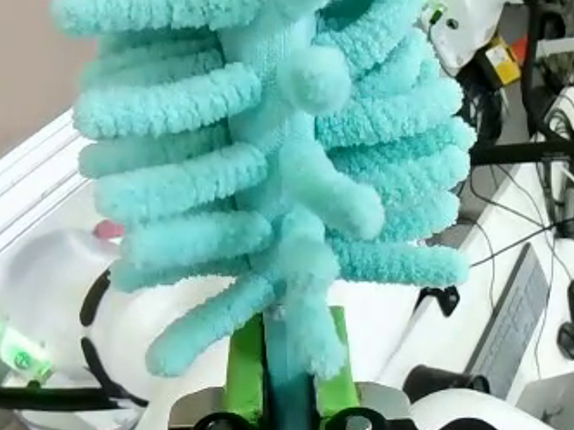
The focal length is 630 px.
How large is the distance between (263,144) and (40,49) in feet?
1.395

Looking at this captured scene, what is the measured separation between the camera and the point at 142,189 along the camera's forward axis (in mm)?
105

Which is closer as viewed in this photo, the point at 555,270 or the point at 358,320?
the point at 358,320

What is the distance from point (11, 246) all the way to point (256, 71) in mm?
565

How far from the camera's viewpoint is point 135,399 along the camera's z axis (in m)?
0.462

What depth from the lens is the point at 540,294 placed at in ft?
3.660

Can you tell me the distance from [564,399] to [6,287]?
88.7 cm

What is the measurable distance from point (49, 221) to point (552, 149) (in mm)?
537

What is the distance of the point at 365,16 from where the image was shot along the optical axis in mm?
106

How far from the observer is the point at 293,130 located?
0.351 ft

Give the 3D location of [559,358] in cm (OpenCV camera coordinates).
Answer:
(57.2, 30.5, 121.7)

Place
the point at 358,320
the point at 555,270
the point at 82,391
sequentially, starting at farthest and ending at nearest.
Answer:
the point at 555,270, the point at 358,320, the point at 82,391

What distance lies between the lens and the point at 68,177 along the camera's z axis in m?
0.636

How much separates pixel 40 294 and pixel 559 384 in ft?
2.891

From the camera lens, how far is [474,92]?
3.737 ft

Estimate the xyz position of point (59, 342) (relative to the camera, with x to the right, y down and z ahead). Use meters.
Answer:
(-0.208, 0.118, 0.543)

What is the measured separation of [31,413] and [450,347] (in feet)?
2.030

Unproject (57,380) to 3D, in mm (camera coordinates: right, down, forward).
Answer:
(-209, 152, 535)

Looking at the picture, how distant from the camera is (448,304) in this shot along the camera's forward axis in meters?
0.922

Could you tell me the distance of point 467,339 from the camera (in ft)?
3.159

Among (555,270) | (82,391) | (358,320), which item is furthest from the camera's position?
(555,270)
